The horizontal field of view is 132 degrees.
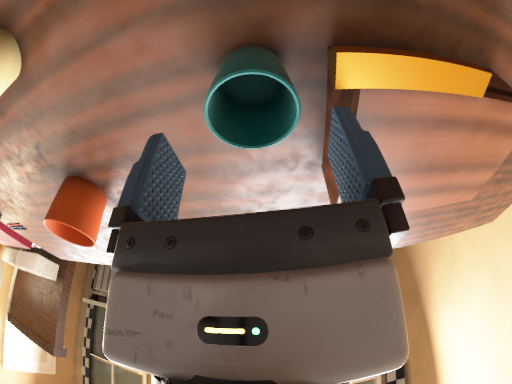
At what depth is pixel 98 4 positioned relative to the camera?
0.335ft

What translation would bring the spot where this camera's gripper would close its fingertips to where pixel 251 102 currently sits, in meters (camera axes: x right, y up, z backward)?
(0.000, 0.052, -0.065)

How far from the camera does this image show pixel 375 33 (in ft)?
0.448

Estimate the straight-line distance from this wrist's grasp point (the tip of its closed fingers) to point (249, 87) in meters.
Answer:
0.080

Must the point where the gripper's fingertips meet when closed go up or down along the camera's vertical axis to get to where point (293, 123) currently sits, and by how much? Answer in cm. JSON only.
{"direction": "up", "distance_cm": 1.8}

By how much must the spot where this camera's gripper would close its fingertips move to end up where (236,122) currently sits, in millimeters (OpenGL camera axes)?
(-12, 28, -49)

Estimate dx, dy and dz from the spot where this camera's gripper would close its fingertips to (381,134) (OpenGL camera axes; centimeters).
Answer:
(9.0, 1.0, -0.5)

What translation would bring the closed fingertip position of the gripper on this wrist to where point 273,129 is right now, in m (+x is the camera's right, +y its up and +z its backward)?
(0.018, 0.019, -0.042)

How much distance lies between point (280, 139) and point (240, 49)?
0.263 feet

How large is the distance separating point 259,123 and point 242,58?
59 mm

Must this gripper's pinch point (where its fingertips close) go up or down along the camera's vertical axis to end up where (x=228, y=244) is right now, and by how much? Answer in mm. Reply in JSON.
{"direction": "down", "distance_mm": 45}

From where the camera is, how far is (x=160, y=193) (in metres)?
0.111

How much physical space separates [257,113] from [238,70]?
71 mm

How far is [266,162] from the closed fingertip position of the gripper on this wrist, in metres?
0.147

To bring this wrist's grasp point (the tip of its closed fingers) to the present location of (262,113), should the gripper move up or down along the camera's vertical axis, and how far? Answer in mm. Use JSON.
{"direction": "up", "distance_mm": 39}

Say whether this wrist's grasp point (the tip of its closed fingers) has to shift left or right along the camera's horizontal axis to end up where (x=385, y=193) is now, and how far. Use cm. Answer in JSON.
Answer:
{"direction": "right", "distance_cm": 5.1}

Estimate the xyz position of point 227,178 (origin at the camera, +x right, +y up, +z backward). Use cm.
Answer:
(-3.8, 1.8, -29.8)

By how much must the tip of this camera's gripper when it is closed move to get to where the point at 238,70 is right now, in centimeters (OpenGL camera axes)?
(-0.6, 4.2, 1.1)

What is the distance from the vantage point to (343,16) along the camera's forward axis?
0.129 m

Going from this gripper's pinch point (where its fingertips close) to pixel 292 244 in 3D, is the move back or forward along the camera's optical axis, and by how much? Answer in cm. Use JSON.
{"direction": "back", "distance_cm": 6.6}
